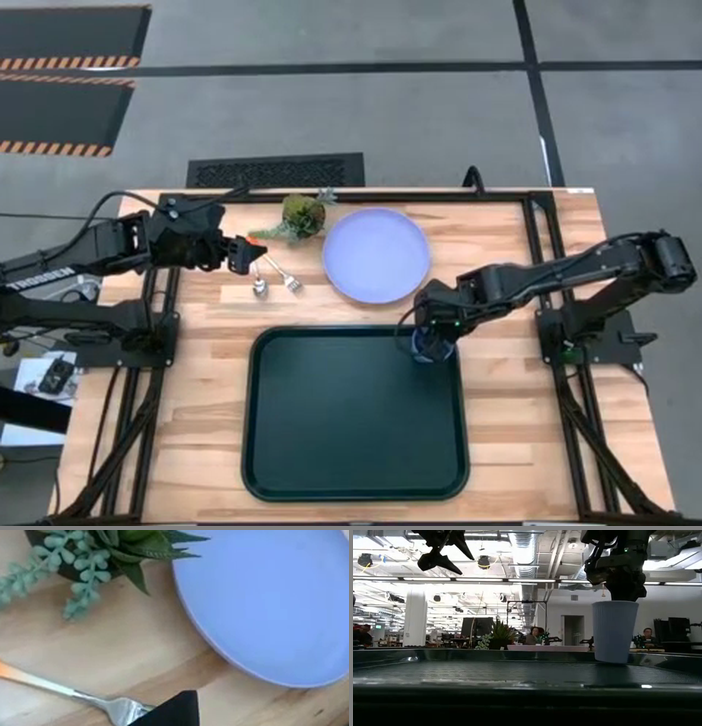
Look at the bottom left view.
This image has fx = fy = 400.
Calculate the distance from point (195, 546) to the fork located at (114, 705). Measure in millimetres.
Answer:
185 millimetres.
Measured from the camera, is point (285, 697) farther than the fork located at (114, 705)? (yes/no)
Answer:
Yes.
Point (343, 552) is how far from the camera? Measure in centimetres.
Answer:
46.9 centimetres.
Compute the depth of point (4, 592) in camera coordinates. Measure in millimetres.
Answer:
330 millimetres.
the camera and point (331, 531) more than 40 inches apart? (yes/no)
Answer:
No.
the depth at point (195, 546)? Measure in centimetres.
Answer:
42.5 centimetres.
